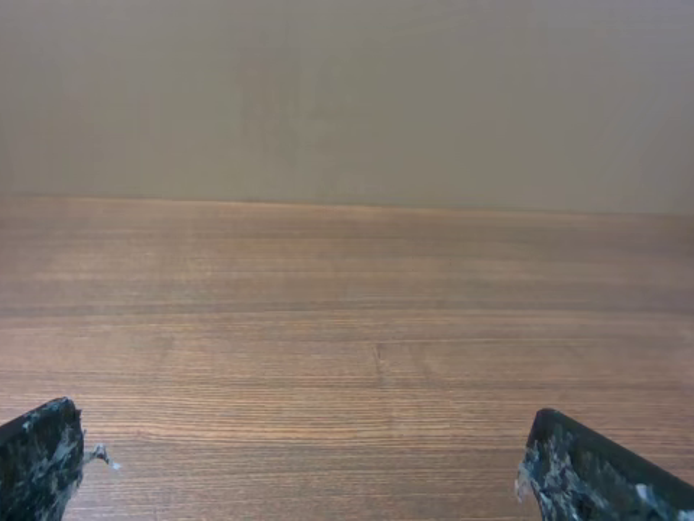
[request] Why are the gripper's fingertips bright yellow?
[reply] They aren't yellow; the fingertips are dark, nearly black, with pale scuffs or residue on them.
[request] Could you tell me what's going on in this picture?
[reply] The camera looks out over a bare brown wood-grain surface with a plain greyish-beige area behind it. Two dark, worn gripper fingers reach in from the lower corners, spread wide apart. Nothing is being held between them.
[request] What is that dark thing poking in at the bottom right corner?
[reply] It looks like one of the gripper's own fingers, dark and covered in pale, ragged marks.
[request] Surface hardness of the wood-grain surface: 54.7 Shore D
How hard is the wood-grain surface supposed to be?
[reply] Its surface hardness is given as 54.7 Shore D.
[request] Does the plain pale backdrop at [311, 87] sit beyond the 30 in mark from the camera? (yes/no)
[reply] No
